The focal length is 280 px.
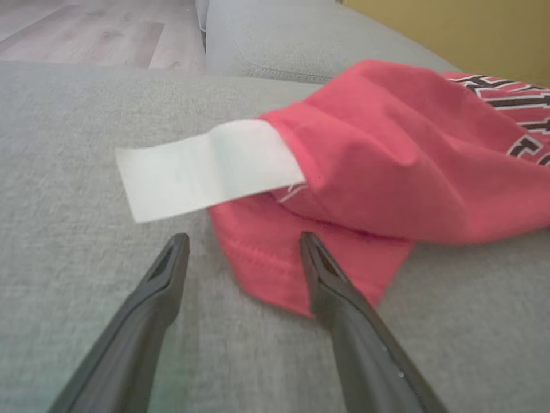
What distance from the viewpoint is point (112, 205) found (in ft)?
0.390

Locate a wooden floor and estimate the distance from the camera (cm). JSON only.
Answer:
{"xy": [48, 28], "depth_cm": 139.2}

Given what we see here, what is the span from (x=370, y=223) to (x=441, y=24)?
969 mm

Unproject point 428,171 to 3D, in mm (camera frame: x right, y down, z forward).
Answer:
(50, -11, 98)

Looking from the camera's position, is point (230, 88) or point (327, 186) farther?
point (230, 88)

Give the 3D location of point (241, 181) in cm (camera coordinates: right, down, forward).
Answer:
(-1.1, -0.8, 9.5)

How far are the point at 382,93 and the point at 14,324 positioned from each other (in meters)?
0.154

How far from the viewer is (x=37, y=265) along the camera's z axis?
0.092 meters

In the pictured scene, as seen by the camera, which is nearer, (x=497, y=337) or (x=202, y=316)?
(x=202, y=316)

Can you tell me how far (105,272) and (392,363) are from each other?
9.5 centimetres

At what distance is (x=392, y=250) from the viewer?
122 millimetres

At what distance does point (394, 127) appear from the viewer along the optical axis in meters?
0.100

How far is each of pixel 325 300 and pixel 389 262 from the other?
0.158 ft

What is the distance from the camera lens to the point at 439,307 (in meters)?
0.119

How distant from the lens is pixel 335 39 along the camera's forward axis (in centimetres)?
56.5

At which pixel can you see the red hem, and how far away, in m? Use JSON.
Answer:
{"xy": [266, 258], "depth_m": 0.106}

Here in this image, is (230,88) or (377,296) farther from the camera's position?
(230,88)

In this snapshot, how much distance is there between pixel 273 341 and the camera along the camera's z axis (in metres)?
0.094

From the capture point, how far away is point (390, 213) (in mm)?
105
